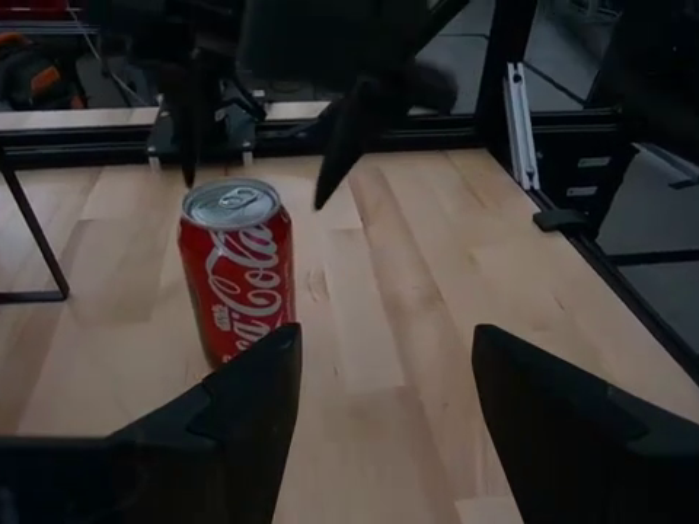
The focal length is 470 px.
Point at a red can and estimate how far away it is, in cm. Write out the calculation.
Position in the image: (236, 232)
Endpoints: (188, 280), (292, 256)
Span in the image = √((292 - 188)² + (280 - 256)²) = 107 px
Actual span ≈ 6.0 cm
Distance = focal length · actual span / span in the image = 470 · 6.0 / 107 = 26.4 cm
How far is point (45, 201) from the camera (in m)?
0.484
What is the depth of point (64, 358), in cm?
32.6
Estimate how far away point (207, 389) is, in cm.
7.3
